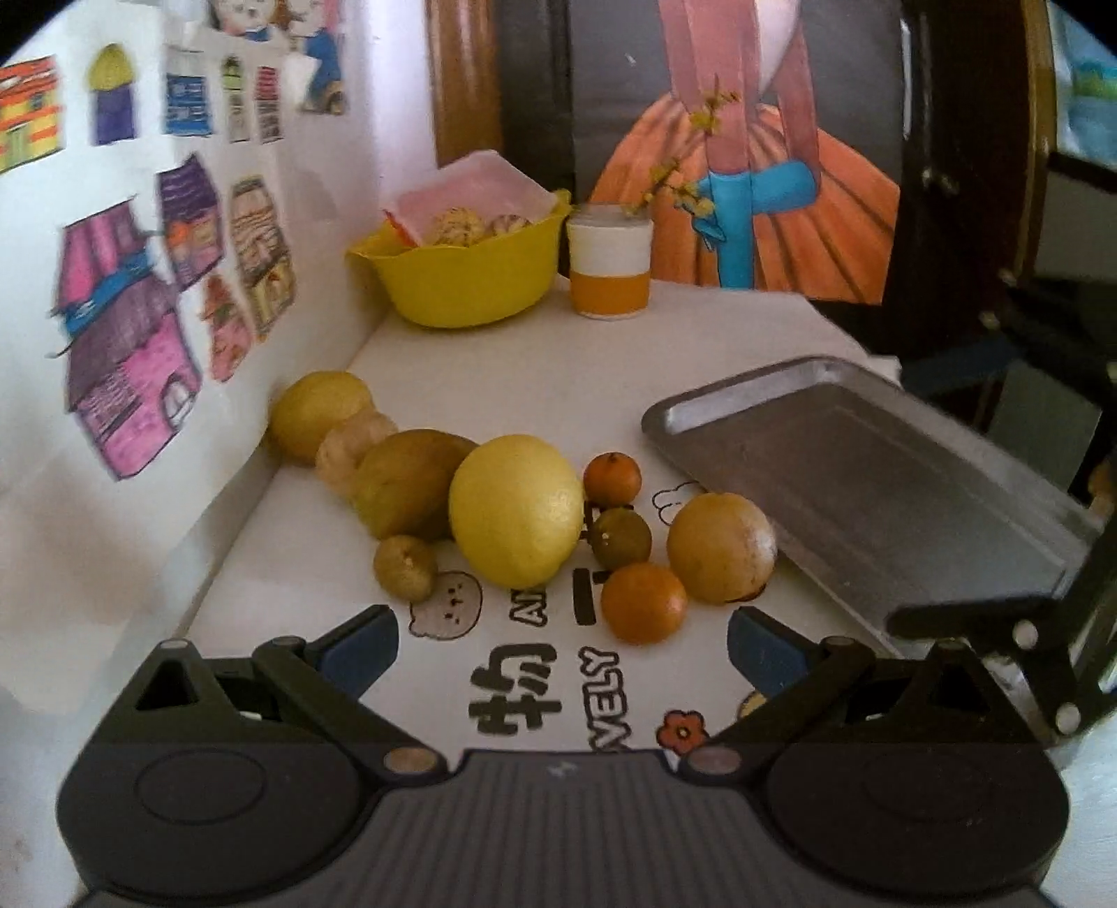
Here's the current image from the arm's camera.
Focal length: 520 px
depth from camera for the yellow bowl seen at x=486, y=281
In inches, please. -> Approx. 16.4 inches.
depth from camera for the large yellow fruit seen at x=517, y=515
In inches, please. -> Approx. 7.7 inches.
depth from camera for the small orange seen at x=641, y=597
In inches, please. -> Approx. 7.4 inches.
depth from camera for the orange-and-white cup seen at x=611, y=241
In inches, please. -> Approx. 16.9 inches.
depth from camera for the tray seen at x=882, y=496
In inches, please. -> Approx. 10.0 inches.
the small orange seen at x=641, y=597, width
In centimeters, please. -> Approx. 3.1 centimeters.
